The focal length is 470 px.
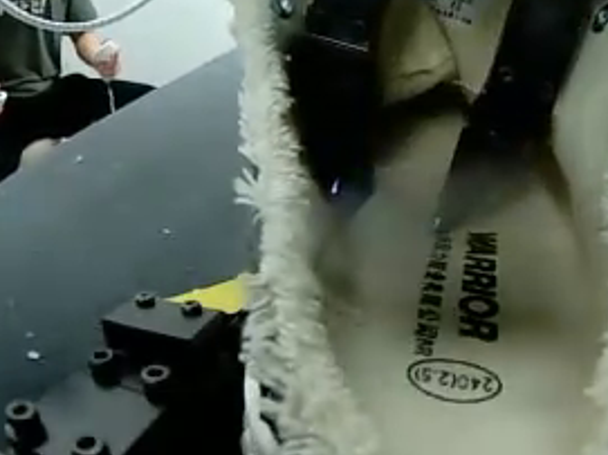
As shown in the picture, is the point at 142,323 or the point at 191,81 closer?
the point at 142,323

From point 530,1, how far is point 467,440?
0.365ft

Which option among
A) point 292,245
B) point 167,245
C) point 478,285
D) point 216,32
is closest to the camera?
point 292,245

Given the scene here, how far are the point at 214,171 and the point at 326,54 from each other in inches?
4.27

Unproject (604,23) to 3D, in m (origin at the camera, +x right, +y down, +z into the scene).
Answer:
(0.080, -0.054, 0.100)

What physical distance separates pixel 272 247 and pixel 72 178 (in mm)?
178

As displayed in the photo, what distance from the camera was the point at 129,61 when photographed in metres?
1.70

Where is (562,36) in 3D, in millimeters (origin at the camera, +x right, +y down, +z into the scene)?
(71, -52, 109)

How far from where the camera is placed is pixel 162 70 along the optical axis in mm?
1675

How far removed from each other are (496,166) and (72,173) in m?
0.20

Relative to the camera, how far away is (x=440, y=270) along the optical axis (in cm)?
12.0

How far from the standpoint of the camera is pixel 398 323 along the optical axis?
0.340 ft

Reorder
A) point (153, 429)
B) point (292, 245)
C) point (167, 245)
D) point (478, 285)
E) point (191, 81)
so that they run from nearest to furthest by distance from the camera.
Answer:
point (153, 429)
point (292, 245)
point (478, 285)
point (167, 245)
point (191, 81)

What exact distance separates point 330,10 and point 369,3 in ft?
0.04

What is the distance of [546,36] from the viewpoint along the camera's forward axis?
11.1 cm

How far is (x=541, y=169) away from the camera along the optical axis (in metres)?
0.13

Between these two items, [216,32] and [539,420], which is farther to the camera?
[216,32]

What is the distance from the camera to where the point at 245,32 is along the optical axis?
0.364ft

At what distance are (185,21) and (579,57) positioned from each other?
1.68 meters

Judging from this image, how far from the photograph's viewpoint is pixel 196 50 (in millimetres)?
1600

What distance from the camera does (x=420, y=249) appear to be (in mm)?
127

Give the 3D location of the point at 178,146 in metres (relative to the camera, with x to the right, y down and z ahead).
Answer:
(-0.071, -0.041, 0.256)

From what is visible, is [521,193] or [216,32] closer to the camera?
[521,193]
